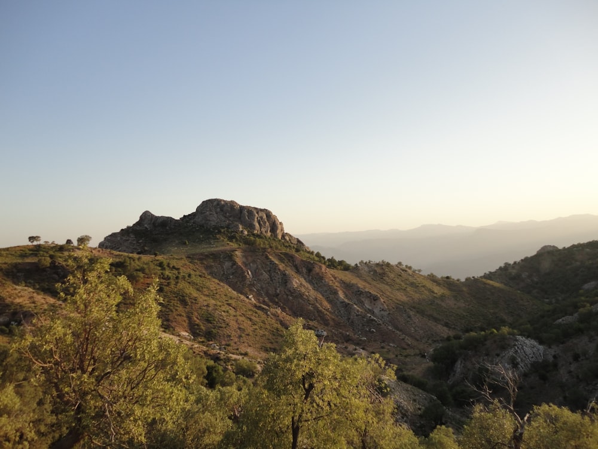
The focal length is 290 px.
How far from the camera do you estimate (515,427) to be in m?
20.0

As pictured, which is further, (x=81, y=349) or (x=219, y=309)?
(x=219, y=309)

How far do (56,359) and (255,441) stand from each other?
11.7 m

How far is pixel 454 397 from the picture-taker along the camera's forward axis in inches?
1930

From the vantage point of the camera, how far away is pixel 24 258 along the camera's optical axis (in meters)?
59.8

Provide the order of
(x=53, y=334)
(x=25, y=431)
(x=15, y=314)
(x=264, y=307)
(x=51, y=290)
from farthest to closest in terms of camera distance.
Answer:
(x=264, y=307) > (x=51, y=290) > (x=15, y=314) > (x=25, y=431) > (x=53, y=334)

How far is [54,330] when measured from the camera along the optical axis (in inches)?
525

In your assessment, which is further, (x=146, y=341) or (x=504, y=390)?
(x=504, y=390)

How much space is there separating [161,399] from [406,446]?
20835 millimetres

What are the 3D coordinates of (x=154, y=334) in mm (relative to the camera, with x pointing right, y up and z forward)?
(-7729, -5905, 15320)

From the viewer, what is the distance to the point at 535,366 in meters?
49.9

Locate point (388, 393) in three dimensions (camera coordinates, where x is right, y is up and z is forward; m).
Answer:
(12.76, -23.96, 40.59)

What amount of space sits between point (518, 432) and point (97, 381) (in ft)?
74.6

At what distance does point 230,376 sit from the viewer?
1655 inches

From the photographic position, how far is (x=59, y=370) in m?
13.6

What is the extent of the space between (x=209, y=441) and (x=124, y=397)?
11.7 m

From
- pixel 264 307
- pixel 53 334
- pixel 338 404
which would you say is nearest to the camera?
pixel 53 334

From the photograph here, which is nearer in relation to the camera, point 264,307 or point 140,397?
point 140,397

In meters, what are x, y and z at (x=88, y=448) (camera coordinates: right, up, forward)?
(-11.54, -12.23, 15.67)

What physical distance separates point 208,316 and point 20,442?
135ft

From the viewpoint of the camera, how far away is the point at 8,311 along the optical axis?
44438mm

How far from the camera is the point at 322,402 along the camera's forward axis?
16.8 m

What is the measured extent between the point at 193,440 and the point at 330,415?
12723mm
